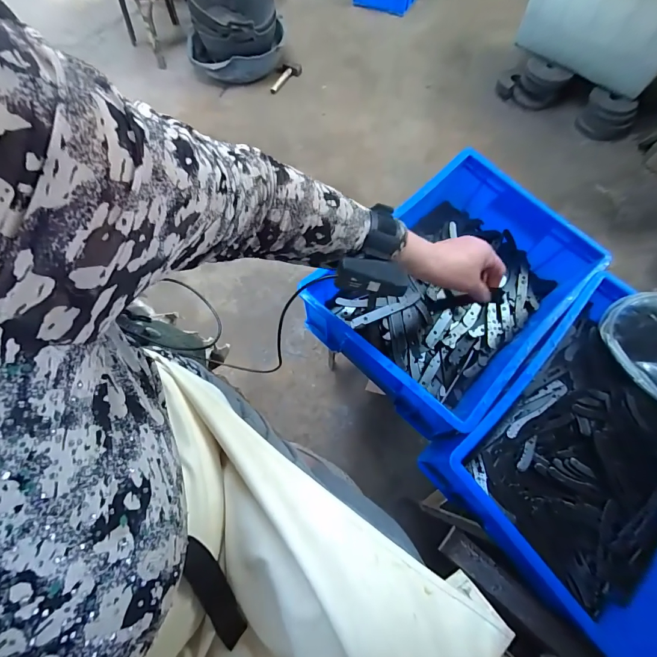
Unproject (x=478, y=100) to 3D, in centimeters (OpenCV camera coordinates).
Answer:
(77.1, -117.4, 178.2)

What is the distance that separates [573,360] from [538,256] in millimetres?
204

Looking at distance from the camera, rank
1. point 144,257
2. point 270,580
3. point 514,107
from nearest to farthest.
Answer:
point 144,257 < point 270,580 < point 514,107

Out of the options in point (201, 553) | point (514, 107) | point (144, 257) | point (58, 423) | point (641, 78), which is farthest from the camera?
point (514, 107)

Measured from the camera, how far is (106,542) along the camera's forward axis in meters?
0.153

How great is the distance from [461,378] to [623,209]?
1.661 m

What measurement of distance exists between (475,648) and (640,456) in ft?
1.233

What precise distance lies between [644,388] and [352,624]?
1.682 ft

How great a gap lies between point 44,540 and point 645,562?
647mm

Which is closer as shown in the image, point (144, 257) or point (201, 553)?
point (144, 257)

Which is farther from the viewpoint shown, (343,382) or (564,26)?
(564,26)

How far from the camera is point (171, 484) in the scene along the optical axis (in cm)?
19.5

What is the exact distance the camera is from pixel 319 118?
71.69 inches

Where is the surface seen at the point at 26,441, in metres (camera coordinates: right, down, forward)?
(-0.112, 0.042, 0.128)

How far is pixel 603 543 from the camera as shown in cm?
46.5

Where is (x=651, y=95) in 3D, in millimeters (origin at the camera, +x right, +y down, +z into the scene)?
(1564, -1130, 1674)

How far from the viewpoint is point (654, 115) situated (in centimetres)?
165.2

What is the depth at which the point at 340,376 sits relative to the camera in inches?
48.66

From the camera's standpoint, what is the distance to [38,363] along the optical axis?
0.428 feet

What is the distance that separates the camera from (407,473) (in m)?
1.092

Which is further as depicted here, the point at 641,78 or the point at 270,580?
the point at 641,78

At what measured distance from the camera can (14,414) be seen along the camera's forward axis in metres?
0.123

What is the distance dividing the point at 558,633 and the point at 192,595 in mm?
436
